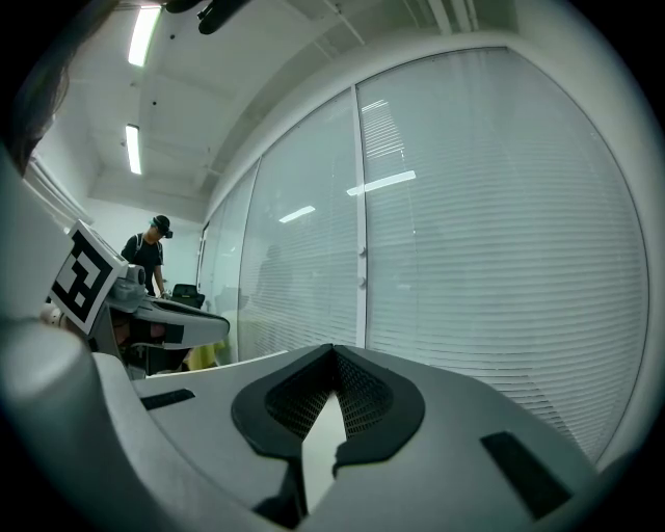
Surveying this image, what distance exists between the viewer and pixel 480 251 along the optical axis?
0.314m

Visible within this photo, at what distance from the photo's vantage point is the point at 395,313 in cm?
43.1

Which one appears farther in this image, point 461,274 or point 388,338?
point 388,338

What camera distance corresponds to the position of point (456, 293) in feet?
1.118

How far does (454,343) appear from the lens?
1.057 feet

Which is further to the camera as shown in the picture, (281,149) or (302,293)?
(281,149)

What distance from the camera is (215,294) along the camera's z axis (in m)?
1.534

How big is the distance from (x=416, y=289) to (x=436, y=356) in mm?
195

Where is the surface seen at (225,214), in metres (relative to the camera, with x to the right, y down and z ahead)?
(-1.361, -0.648, 1.694)

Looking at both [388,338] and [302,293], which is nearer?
[388,338]

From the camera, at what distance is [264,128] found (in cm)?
146.4

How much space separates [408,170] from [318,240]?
430 millimetres

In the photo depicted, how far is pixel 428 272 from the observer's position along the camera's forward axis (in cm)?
39.1

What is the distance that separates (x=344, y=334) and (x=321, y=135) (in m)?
1.037

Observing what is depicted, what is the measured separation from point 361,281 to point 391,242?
0.155 meters

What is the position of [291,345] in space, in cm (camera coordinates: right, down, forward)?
(-19.8, 36.7, 66.6)

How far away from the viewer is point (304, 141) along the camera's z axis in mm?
859
